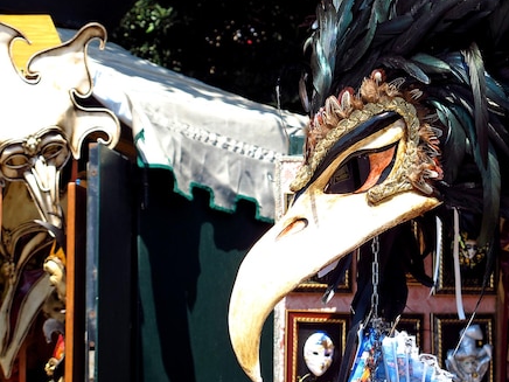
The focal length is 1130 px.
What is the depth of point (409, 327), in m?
4.82
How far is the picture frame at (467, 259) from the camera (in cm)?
485.5
